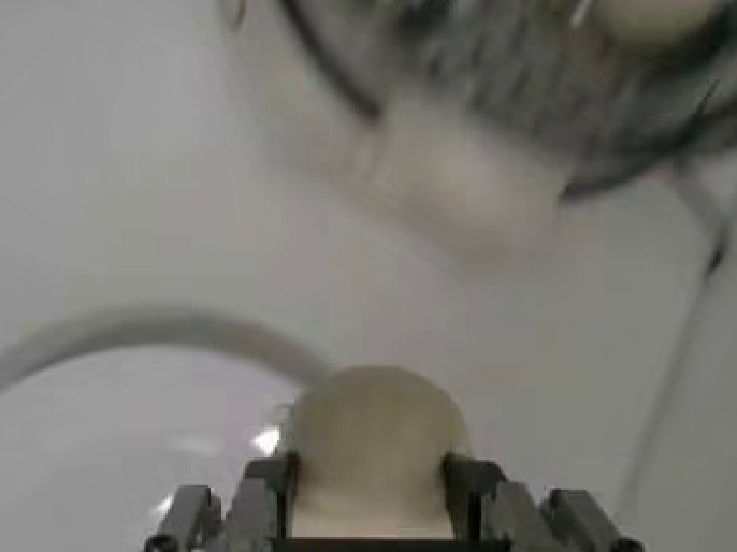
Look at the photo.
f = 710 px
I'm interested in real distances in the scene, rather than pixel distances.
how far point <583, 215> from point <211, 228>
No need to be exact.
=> Just about 288 mm.
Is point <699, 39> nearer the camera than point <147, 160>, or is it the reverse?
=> Point <699, 39> is closest.
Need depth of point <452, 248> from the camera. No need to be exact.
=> Approximately 517 mm.
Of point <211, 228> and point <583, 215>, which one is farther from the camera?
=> My answer is point <583, 215>.
